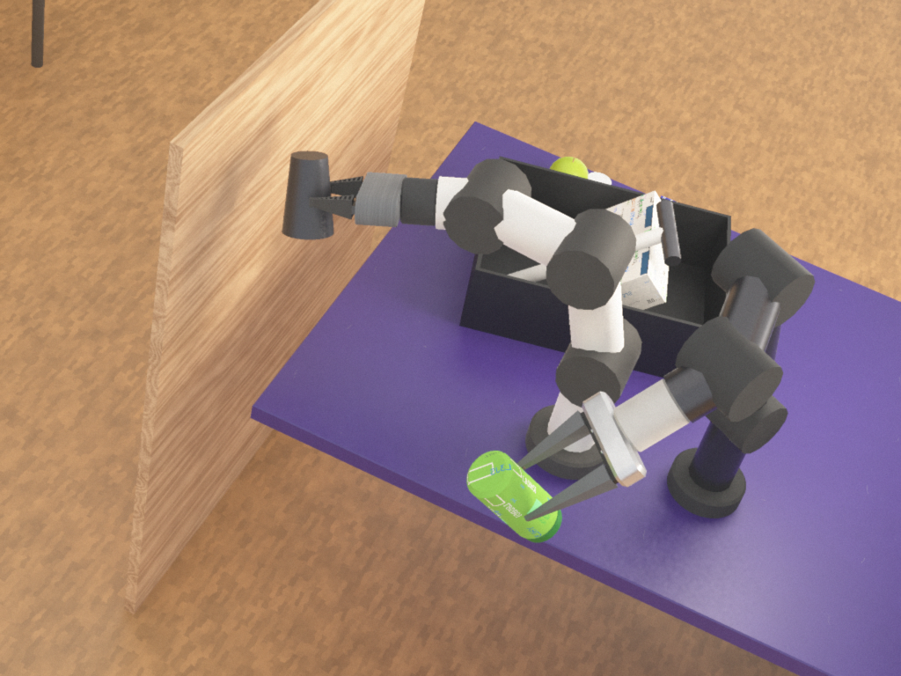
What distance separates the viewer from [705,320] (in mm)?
2552

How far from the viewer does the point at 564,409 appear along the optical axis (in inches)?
86.83

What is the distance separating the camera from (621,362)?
2123 millimetres

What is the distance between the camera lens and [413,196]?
214.2cm

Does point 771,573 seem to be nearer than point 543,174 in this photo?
Yes

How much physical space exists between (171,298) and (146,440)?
295 millimetres

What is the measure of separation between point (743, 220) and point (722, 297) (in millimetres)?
1426

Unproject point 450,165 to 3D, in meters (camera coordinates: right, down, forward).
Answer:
(0.001, -0.305, 2.735)

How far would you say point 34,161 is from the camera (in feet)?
11.325

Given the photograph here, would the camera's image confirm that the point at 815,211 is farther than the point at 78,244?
Yes

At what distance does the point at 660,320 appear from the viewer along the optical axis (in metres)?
2.372

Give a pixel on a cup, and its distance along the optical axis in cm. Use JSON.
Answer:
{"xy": [299, 192], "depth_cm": 215.1}

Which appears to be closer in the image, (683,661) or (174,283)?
(174,283)

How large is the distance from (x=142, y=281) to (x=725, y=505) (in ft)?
4.912

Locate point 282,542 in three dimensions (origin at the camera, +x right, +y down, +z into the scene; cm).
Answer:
(-30.6, 37.4, 283.4)

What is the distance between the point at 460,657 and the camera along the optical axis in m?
2.731

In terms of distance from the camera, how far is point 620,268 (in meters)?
2.031

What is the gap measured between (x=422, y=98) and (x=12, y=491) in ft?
5.280
